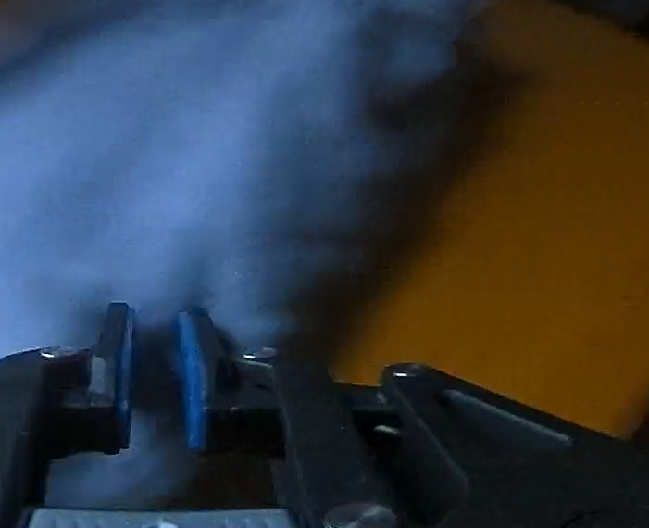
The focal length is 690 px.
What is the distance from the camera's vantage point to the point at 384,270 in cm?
19.7

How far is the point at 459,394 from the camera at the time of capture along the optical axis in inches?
3.55

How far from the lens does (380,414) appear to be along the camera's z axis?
0.090 meters

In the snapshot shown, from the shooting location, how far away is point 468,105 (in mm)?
257

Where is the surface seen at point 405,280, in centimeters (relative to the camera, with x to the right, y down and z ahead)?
(2.3, 0.5, 19.7)

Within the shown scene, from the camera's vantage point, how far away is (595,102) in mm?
259

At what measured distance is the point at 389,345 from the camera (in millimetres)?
181

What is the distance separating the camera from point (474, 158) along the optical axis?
0.235 meters

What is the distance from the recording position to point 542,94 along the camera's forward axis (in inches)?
10.38

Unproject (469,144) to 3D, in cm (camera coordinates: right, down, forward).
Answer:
(5.3, -4.2, 24.1)

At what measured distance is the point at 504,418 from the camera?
84mm

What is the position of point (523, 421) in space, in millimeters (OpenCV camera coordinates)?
(25, 20, 83)
